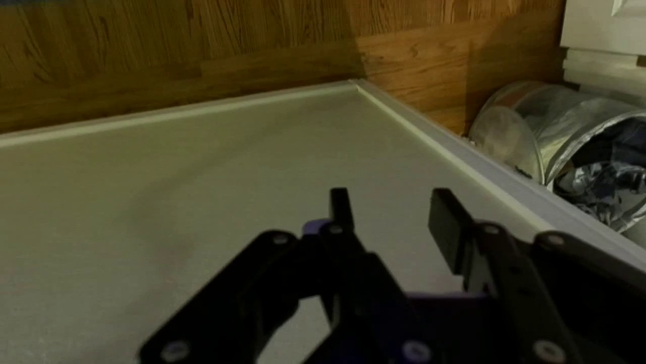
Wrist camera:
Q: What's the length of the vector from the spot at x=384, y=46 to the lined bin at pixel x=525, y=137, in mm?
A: It's about 561 millimeters.
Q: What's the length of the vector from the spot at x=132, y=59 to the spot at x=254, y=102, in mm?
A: It's about 417 millimeters.
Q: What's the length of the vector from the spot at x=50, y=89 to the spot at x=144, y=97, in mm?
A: It's about 286 millimeters.
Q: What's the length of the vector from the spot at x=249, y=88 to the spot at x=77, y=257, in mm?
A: It's about 903 millimeters.
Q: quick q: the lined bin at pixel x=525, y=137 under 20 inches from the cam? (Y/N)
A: N
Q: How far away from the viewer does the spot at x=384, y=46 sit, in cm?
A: Roughly 131.5 centimeters from the viewpoint.
